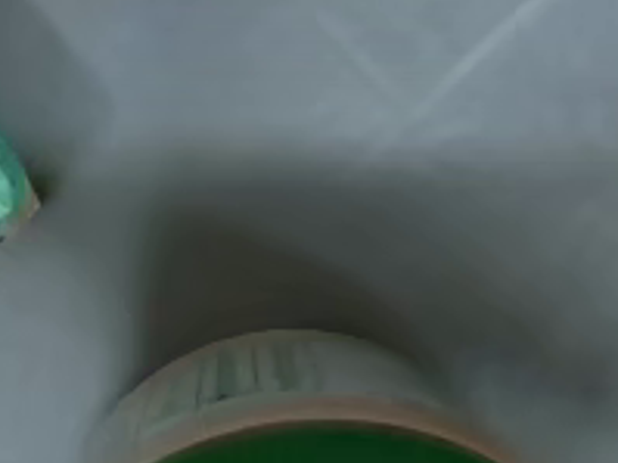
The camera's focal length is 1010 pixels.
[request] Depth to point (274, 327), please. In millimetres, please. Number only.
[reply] 152
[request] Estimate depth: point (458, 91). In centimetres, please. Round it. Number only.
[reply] 15
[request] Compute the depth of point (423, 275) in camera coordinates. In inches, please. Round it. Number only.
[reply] 6
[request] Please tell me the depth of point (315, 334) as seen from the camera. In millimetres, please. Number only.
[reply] 150
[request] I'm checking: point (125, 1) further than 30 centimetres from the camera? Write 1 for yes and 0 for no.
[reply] 0
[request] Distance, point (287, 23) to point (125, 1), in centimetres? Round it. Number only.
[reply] 2
